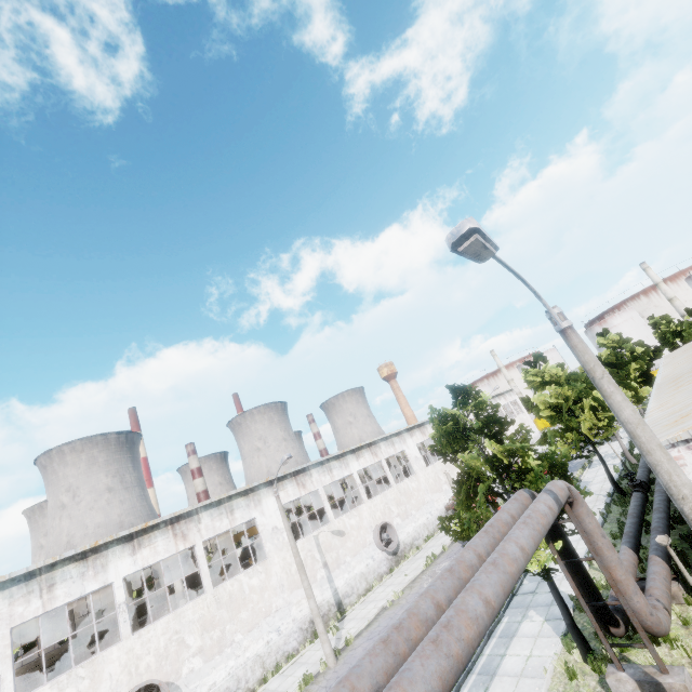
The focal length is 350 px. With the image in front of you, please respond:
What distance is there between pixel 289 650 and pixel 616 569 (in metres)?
19.5

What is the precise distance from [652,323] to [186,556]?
287 feet

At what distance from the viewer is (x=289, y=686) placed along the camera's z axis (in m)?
17.4

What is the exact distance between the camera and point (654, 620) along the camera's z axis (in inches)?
357

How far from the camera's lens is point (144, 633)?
17.0m

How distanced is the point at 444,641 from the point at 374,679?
1158 mm

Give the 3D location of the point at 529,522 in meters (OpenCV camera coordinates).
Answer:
(4.16, 4.01, 7.85)

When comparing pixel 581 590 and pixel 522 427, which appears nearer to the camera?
pixel 581 590

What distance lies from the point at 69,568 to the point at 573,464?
4047 centimetres

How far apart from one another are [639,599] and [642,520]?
8.37 m

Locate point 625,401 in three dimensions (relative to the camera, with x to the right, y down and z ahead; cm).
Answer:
(447, 89, 553)

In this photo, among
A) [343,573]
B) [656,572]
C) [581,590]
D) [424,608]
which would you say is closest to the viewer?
[424,608]

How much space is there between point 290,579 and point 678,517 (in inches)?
839

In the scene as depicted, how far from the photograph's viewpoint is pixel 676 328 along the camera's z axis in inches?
2554

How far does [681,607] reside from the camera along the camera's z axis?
11148mm

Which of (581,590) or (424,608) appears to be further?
(581,590)

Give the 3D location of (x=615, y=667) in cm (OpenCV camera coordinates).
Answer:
(725, 865, 930)

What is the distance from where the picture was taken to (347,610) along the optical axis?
2383cm

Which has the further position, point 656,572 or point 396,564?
point 396,564

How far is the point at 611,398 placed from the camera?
5.61 m

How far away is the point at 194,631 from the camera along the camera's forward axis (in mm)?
18219

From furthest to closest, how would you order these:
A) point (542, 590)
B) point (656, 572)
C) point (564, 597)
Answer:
point (542, 590)
point (564, 597)
point (656, 572)

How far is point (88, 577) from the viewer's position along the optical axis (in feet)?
55.2
